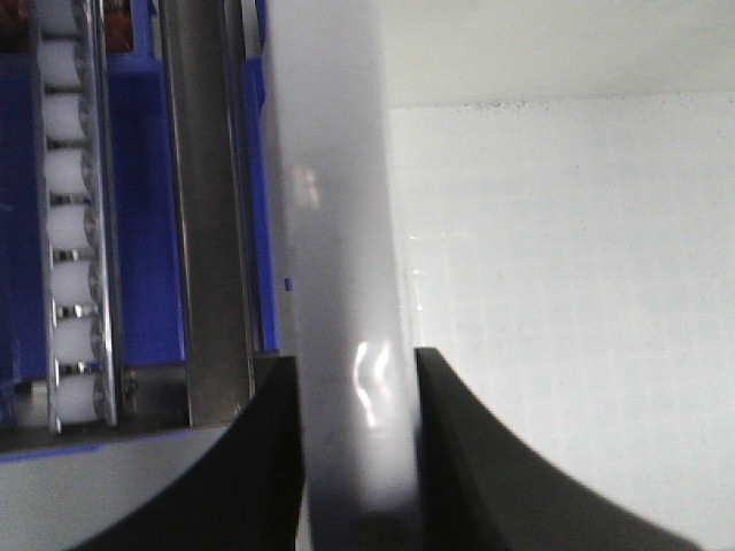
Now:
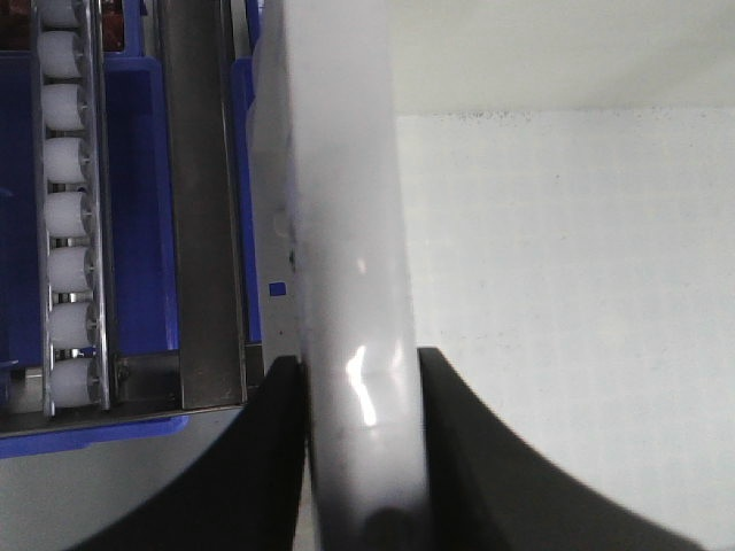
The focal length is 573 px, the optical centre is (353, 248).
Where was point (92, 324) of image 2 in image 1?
[98, 338]
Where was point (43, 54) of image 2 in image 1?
[43, 64]
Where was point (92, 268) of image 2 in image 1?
[97, 281]
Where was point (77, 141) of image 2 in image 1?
[79, 152]
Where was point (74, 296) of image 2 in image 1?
[79, 310]
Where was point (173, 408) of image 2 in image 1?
[181, 424]
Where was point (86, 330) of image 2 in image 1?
[92, 344]
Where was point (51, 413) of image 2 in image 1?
[57, 431]
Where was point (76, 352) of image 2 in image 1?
[82, 366]
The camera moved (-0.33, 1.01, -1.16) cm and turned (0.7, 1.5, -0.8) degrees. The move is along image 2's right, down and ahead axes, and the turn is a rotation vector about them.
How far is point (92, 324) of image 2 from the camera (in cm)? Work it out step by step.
Match in image 1: (98, 338)
Lens distortion: small
Corrected for the turn = (98, 338) rotated by (-0.7, -1.5, 0.8) degrees = (78, 343)
Disparity in y = 343 − 324 = 19 px
Pixels from centre = 343 − 248 = 95 px
Depth = (focal length × move down − pixels from centre × move ahead) / disparity = (573 × 1.01 − 95 × (-1.16)) / 19 = (578.73 − (-110.2)) / 19 = 688.93 / 19 = 36.3 cm
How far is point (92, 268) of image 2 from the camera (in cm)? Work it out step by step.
Match in image 1: (97, 281)
Lens distortion: small
Corrected for the turn = (97, 281) rotated by (-0.7, -1.5, 0.8) degrees = (78, 285)
Disparity in y = 285 − 268 = 17 px
Pixels from centre = 285 − 248 = 37 px
Depth = (focal length × move down − pixels from centre × move ahead) / disparity = (573 × 1.01 − 37 × (-1.16)) / 17 = (578.73 − (-42.92)) / 17 = 621.65 / 17 = 36.6 cm
